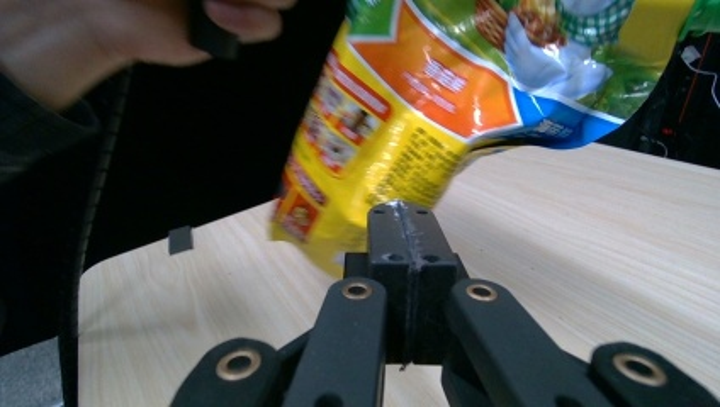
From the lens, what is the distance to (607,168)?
1.403ft

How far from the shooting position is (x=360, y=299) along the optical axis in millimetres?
69

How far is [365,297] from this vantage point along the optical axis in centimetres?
6.9

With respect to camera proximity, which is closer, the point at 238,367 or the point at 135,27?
the point at 238,367

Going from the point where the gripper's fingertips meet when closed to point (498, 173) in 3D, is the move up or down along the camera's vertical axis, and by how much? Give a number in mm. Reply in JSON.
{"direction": "up", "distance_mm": 41}

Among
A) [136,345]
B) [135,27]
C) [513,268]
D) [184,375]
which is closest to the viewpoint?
[135,27]

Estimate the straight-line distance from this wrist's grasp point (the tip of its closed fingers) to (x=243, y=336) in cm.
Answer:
18.2

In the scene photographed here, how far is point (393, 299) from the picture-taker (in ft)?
0.258

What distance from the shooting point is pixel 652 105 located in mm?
1378

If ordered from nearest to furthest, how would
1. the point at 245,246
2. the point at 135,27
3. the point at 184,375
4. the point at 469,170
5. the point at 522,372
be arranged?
1. the point at 522,372
2. the point at 135,27
3. the point at 184,375
4. the point at 245,246
5. the point at 469,170

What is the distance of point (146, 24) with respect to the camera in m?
0.178

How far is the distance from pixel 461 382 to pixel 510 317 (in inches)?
0.69

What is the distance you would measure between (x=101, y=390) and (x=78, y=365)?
3.3 centimetres

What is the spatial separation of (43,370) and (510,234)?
51.75 inches

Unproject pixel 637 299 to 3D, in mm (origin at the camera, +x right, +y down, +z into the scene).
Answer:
(190, 66, 250)

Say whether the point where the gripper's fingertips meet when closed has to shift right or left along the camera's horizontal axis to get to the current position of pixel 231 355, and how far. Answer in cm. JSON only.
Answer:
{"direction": "left", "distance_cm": 2.9}

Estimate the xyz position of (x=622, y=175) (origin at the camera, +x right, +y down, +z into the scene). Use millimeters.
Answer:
(295, -31, 411)

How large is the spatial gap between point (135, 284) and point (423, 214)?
0.954 ft

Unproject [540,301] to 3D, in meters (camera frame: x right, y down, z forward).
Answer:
(0.126, 0.068, 0.256)

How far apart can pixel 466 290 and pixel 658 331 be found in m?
0.236

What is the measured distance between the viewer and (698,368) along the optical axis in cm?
20.4

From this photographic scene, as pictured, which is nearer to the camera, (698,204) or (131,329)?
(131,329)

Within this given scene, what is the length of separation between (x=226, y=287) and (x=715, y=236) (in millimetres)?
403

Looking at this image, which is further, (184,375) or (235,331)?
(235,331)

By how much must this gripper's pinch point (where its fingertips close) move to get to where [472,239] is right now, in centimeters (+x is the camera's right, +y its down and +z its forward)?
(9.1, 2.6, 21.4)

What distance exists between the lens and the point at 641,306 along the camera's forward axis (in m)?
0.245

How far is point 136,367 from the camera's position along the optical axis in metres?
0.232
